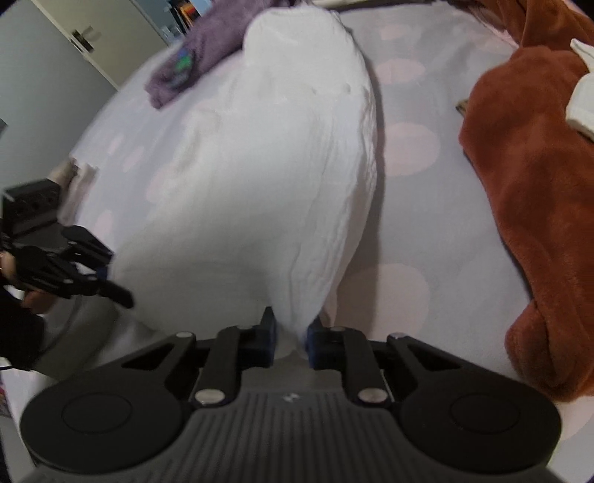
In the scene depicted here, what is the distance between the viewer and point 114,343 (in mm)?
261

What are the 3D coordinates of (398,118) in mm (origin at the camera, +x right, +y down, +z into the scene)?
(107, -132, 247)

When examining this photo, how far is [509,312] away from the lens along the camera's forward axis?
137mm

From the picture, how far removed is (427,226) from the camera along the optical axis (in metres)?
0.187

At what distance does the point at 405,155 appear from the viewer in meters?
0.225

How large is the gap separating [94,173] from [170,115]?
0.285 metres

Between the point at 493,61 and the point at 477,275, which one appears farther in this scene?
the point at 493,61

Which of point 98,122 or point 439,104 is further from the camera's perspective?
point 98,122

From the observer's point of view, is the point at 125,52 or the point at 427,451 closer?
the point at 427,451

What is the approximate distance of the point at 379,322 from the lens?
0.172 meters

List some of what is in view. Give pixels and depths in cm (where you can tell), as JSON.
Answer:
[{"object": "bed sheet", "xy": [401, 238], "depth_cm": 19.2}, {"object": "white garment", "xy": [267, 178]}, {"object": "rust-brown plush garment", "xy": [531, 208]}]

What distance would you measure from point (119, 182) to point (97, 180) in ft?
0.517

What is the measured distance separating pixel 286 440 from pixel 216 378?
0.092ft

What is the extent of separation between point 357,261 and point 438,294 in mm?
64

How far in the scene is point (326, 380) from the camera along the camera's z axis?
0.151m

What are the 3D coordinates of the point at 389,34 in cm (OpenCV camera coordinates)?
(15.9, -35.2, 33.4)

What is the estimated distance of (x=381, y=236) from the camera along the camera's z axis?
0.657 feet

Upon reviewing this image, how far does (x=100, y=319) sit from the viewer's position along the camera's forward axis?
0.892 ft
